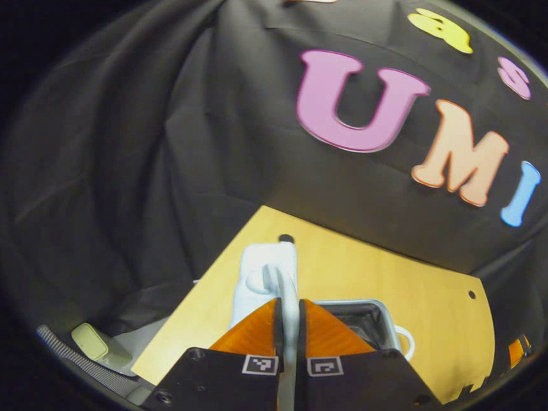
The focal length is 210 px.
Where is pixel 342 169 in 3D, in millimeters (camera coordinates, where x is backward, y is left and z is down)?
(-567, -197, -120)

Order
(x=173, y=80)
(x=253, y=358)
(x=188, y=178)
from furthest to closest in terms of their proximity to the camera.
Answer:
(x=188, y=178) → (x=173, y=80) → (x=253, y=358)

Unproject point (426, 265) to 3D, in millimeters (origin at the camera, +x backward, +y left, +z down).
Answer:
(-645, -627, 282)

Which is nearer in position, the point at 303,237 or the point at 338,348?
the point at 338,348

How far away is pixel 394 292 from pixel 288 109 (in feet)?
2.35

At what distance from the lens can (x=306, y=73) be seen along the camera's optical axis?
434 millimetres

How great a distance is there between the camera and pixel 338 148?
0.53 meters

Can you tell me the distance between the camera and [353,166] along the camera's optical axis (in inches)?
21.46

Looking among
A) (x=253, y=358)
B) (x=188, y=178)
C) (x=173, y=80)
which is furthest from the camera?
(x=188, y=178)

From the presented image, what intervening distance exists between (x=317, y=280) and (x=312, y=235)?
0.21 m

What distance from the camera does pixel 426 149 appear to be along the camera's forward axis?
0.42 meters

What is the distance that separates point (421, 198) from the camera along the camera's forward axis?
510 mm

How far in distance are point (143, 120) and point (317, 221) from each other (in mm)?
761

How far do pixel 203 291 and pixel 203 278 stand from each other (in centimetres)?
4.4

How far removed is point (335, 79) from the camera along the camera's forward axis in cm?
41.7

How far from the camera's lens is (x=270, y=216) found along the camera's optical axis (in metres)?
0.77

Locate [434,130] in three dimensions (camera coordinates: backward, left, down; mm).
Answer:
(-381, -409, -236)

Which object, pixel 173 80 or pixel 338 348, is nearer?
pixel 338 348

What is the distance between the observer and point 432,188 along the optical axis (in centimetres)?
47.4

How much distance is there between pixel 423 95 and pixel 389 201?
38.2cm

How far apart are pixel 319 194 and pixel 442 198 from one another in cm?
40.6

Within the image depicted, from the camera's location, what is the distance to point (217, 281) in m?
0.49

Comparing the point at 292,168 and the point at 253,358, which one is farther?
the point at 292,168
